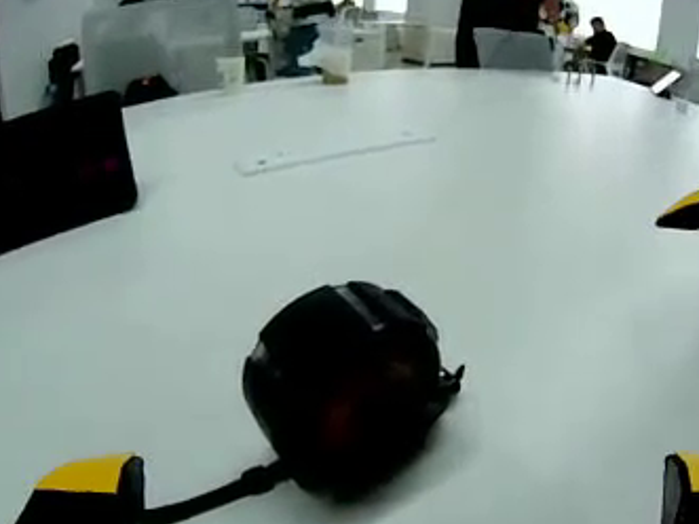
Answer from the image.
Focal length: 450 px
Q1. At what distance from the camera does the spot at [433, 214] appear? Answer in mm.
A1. It's roughly 442 millimetres from the lens.

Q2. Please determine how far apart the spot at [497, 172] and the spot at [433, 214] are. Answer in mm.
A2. Approximately 166 millimetres.

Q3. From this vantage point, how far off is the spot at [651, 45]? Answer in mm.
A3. The camera is 3888 millimetres from the spot at [651, 45].

